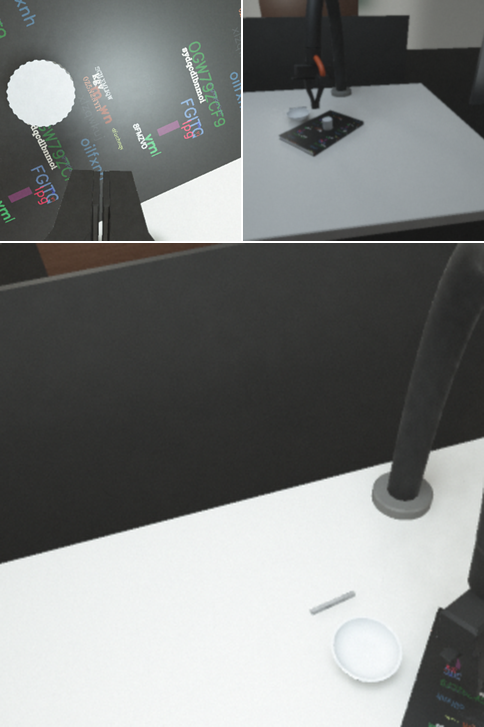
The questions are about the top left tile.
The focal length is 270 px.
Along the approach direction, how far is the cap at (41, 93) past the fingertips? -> 3.1 centimetres
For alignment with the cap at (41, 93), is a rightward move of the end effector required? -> nope
